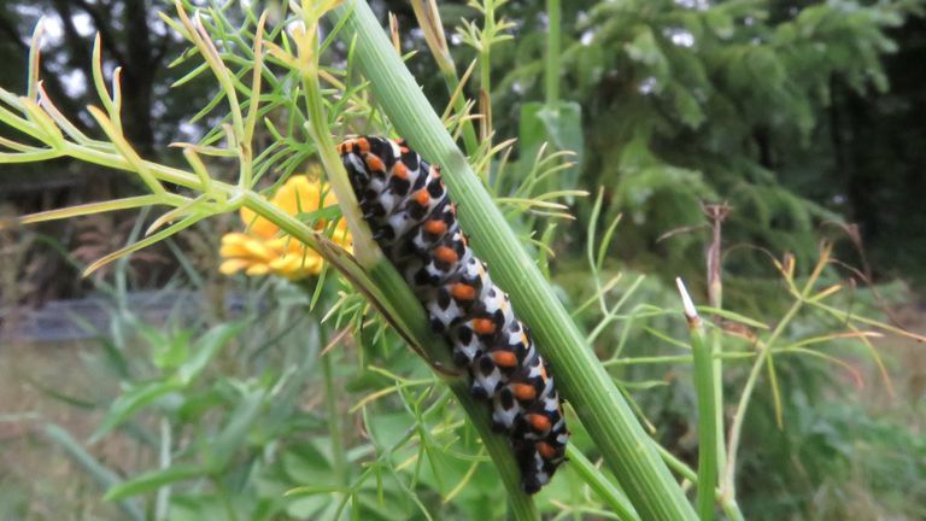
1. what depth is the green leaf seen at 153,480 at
Maybe 0.515 meters.
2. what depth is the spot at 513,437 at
Maybe 0.282 meters.
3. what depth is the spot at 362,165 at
Maybe 0.278 meters.
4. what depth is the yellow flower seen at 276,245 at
Maybe 0.445 meters.
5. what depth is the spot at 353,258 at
Maybe 0.266 meters.
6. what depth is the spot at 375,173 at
Maybe 0.278 meters.
